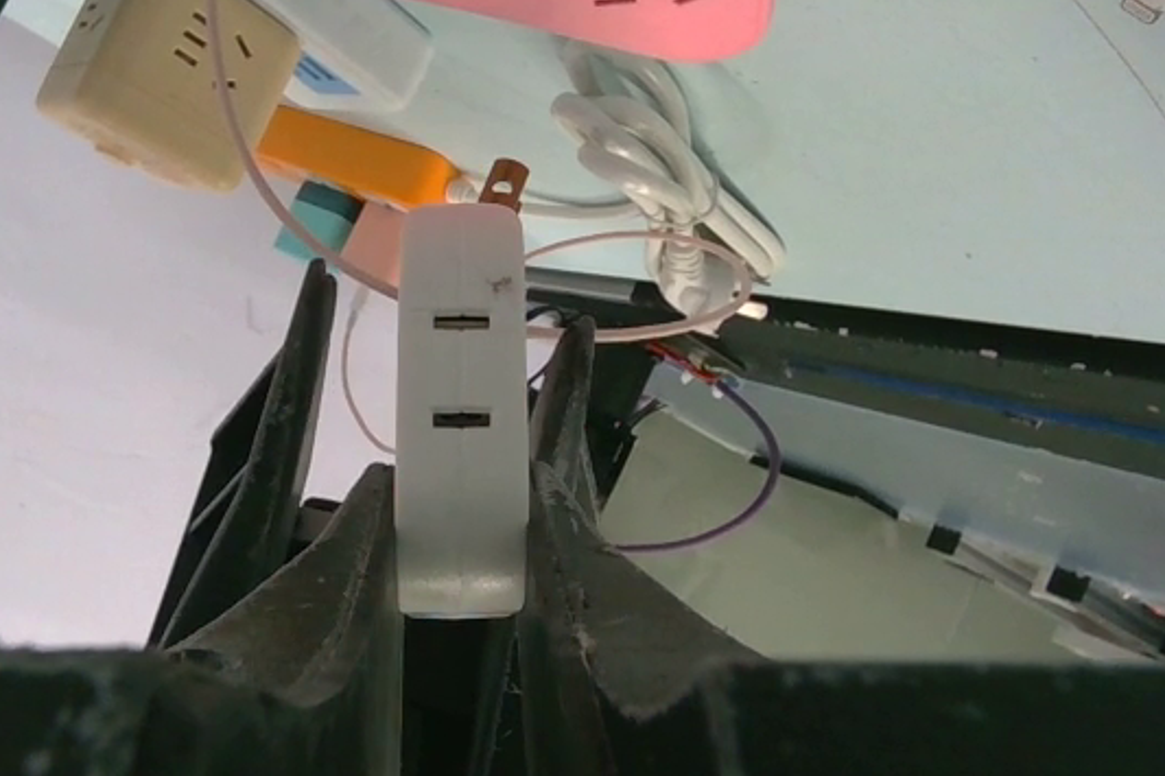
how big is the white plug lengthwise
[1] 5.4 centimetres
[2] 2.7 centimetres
1
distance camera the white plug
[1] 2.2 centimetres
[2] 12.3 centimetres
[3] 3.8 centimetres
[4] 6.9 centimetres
2
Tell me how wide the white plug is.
1.7 centimetres.
